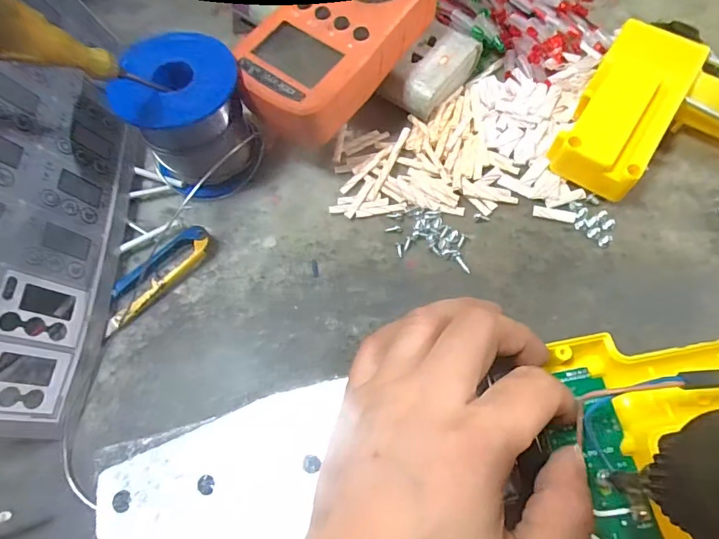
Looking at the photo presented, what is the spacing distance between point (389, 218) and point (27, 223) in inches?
7.24

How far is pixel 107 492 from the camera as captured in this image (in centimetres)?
19.8

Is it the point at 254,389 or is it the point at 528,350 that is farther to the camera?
the point at 254,389

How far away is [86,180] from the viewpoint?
25.1 cm

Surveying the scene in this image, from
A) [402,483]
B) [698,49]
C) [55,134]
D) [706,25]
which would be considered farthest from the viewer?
[706,25]

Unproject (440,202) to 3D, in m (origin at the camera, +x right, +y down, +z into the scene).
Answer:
(0.047, -0.039, 0.268)

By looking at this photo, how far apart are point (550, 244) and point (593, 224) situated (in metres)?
0.028

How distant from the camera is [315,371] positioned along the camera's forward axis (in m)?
0.235

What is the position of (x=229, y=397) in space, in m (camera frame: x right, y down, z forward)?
(-0.066, 0.065, 0.232)

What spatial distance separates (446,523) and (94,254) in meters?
0.220

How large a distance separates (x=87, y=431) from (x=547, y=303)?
0.795ft

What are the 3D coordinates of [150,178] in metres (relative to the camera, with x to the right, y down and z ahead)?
(-0.133, -0.058, 0.289)

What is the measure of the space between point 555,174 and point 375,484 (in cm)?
20.9

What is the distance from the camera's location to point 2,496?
21.5 centimetres

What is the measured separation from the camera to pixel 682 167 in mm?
274

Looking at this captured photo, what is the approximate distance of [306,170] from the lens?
0.289m

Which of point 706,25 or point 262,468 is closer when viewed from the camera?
point 262,468

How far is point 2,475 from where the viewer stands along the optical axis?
0.220 m

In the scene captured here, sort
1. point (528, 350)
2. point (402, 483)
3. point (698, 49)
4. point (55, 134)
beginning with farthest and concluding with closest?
point (698, 49) → point (55, 134) → point (528, 350) → point (402, 483)

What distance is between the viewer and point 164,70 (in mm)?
238

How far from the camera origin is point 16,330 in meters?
0.210

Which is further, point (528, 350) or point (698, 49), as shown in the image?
point (698, 49)

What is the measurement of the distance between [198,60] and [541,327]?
9.00 inches
